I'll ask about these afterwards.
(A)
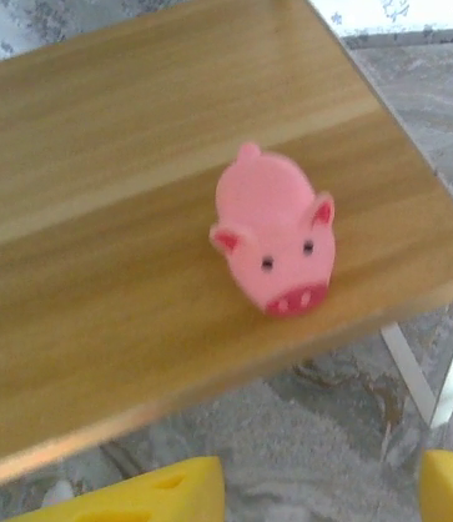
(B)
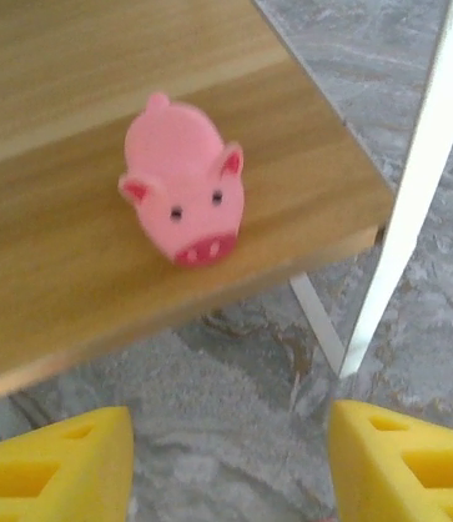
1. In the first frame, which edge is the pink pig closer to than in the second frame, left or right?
Right.
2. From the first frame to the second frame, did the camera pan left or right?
Right.
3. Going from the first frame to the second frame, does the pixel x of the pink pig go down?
Yes.
